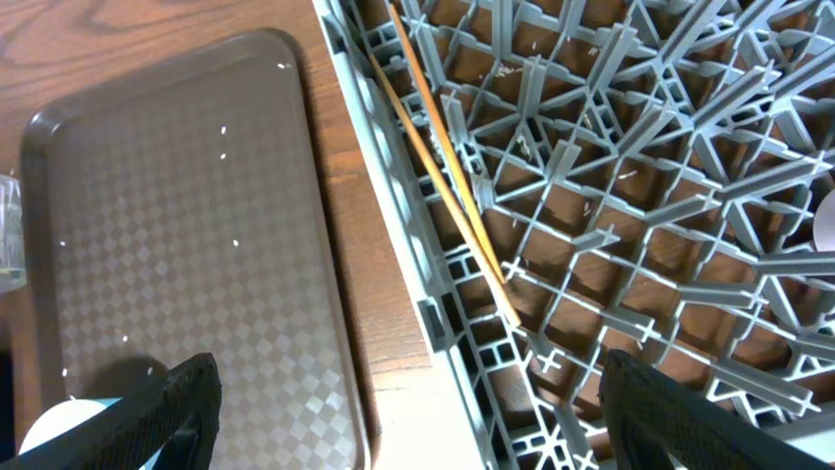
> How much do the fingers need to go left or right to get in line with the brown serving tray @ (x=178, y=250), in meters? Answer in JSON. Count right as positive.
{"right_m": -0.215}
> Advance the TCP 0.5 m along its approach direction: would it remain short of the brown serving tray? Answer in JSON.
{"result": false}
